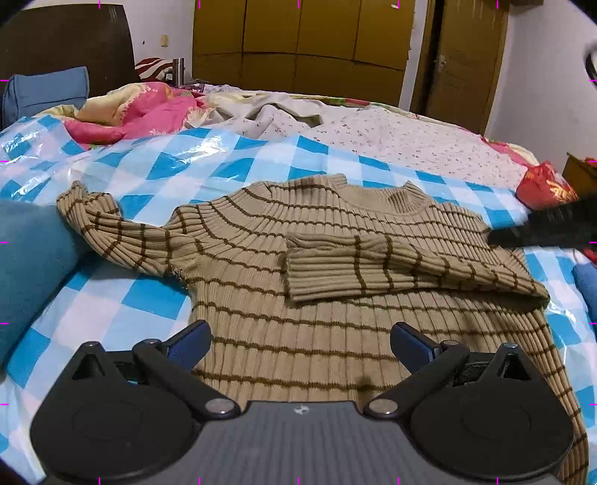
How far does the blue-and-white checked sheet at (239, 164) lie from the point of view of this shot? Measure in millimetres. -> 376
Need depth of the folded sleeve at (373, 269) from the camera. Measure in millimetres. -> 236
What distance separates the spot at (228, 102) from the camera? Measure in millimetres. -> 781
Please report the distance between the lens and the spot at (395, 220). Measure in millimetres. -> 324
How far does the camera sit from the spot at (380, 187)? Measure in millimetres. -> 385
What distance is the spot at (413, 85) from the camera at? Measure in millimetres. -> 2076
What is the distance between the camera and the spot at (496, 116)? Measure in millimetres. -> 2056
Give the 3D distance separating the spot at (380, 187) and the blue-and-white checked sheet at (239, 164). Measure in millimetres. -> 206
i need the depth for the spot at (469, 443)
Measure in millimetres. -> 41
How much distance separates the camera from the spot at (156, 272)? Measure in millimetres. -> 214
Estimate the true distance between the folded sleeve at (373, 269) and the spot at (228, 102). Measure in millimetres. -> 816
